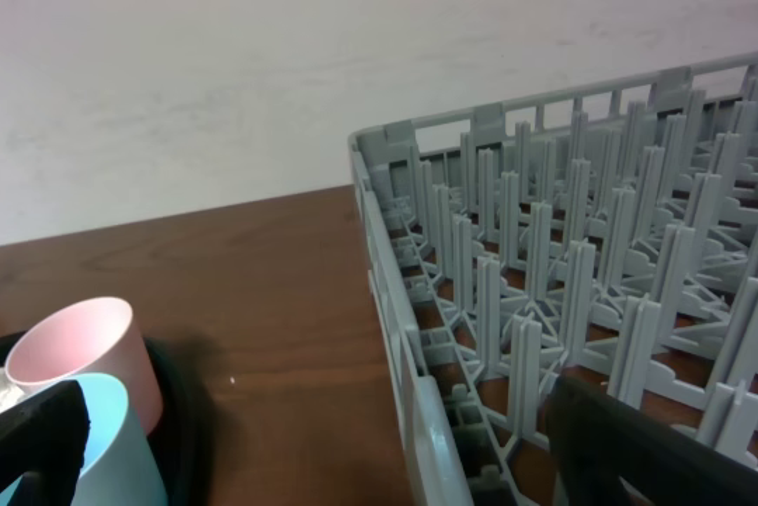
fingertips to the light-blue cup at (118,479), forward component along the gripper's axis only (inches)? It's 2.9 in.
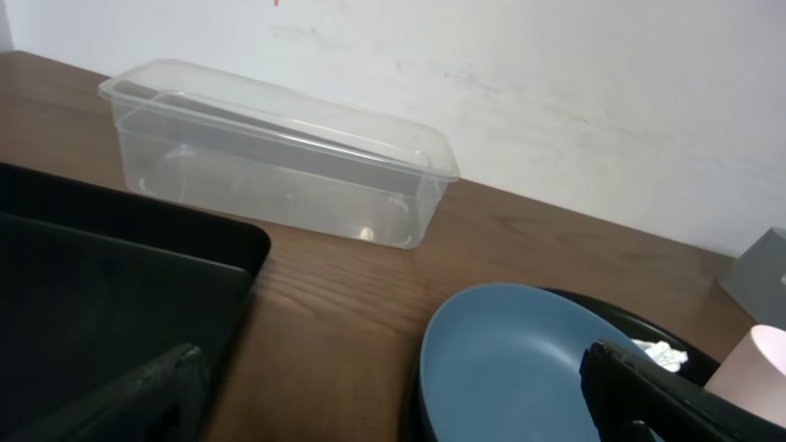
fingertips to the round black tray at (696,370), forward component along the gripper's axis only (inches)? It's 7.8 in.
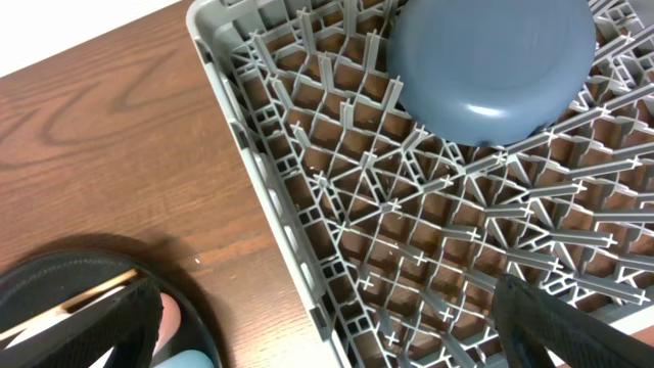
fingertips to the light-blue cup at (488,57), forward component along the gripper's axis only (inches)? It's 10.1 in.
